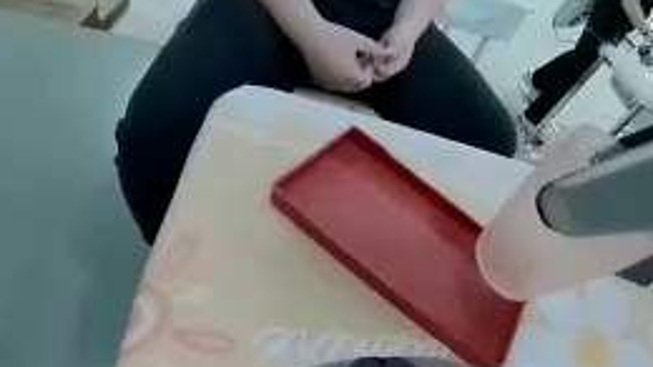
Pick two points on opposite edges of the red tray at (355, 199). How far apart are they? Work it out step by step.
Actual size ≈ 20.5 cm
Opposite edges: (307, 160), (516, 330)
Size in the image = √((516 − 307)² + (330 − 160)²) = 269 px
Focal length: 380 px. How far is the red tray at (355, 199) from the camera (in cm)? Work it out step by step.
Depth = focal length × actual size ÷ size in the image = 380 × 20.5 ÷ 269 = 29.0 cm
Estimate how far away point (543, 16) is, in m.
3.629
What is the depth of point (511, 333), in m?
0.252
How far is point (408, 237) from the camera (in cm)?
28.6
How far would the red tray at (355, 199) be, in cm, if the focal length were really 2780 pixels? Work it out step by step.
Depth = focal length × actual size ÷ size in the image = 2780 × 20.5 ÷ 269 = 211.9 cm
